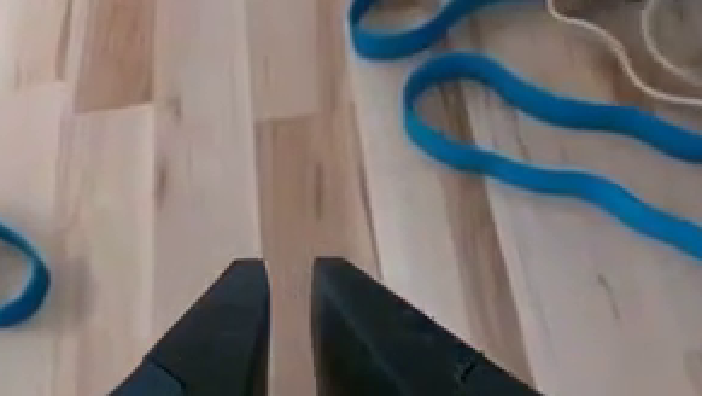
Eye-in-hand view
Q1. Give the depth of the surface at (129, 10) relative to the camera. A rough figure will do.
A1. 37 centimeters, roughly.

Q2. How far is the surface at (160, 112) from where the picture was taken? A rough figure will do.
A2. 34 centimeters or so.

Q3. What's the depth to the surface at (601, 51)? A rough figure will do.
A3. 34 centimeters or so.

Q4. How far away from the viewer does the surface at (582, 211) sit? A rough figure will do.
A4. It's roughly 30 centimeters from the lens.

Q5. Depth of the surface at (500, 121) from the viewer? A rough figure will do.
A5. Around 32 centimeters.

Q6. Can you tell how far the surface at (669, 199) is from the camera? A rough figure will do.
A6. It's 30 centimeters away.

